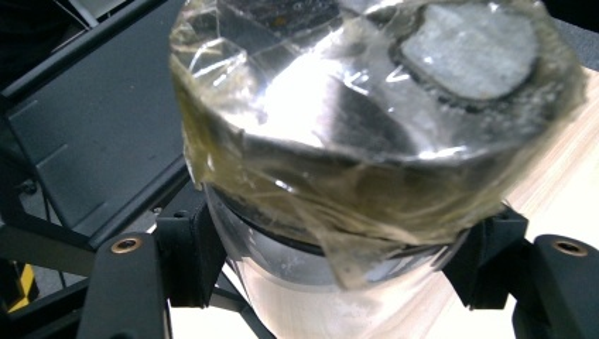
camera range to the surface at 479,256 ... 74 mm
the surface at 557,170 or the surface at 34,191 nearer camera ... the surface at 557,170
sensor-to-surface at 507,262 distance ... 74 mm
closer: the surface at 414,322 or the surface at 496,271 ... the surface at 496,271
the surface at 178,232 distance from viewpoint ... 73 mm
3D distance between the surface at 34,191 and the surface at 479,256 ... 1764 mm
